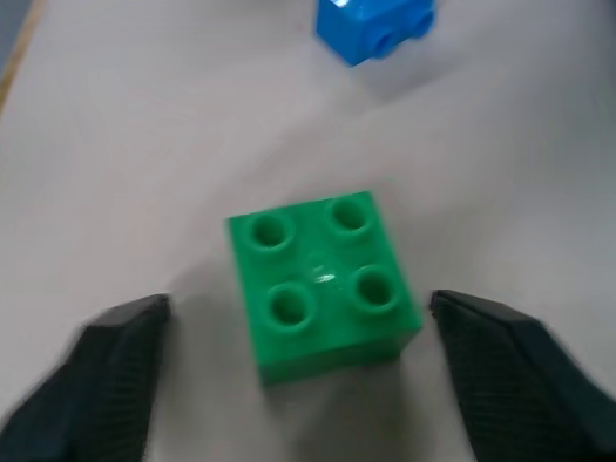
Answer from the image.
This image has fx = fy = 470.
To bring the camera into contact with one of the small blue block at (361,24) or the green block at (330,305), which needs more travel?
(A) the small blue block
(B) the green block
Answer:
A
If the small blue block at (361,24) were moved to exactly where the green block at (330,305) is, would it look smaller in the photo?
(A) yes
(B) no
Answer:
B
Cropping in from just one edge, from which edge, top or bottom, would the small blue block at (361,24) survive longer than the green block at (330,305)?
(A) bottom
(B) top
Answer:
A
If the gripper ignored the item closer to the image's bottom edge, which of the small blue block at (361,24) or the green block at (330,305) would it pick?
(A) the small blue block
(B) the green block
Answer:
A
